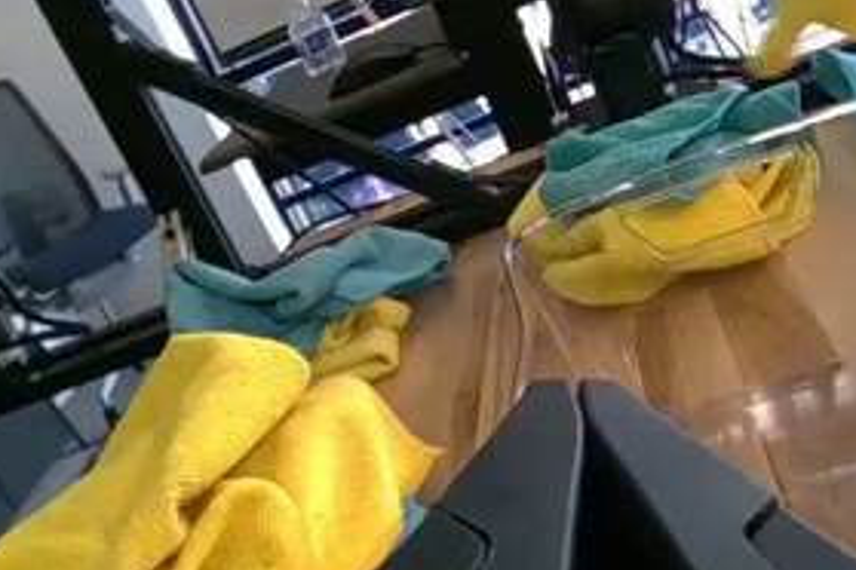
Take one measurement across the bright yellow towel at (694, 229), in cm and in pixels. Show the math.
Physical size: about 16.6 cm
Edge pixels: (528, 251), (811, 215)
Size in pixels = sqrt((811 - 528)^2 + (251 - 215)^2) = 285 px
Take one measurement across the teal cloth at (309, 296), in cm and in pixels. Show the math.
Physical size: about 19.0 cm
Edge pixels: (171, 320), (446, 273)
Size in pixels = sqrt((446 - 171)^2 + (320 - 273)^2) = 279 px
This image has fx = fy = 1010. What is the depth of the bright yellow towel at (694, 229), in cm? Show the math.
Depth = focal length * physical size / size in pixels = 1010 * 16.6 / 285 = 58.8 cm
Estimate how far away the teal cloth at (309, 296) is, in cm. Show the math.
Depth = focal length * physical size / size in pixels = 1010 * 19.0 / 279 = 68.8 cm
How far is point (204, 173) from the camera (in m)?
0.86
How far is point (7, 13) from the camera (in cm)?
290.6
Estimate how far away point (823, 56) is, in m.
0.74
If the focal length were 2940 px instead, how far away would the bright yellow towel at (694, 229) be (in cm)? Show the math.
Depth = focal length * physical size / size in pixels = 2940 * 16.6 / 285 = 171.2 cm
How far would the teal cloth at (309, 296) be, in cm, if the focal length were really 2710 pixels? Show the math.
Depth = focal length * physical size / size in pixels = 2710 * 19.0 / 279 = 184.6 cm
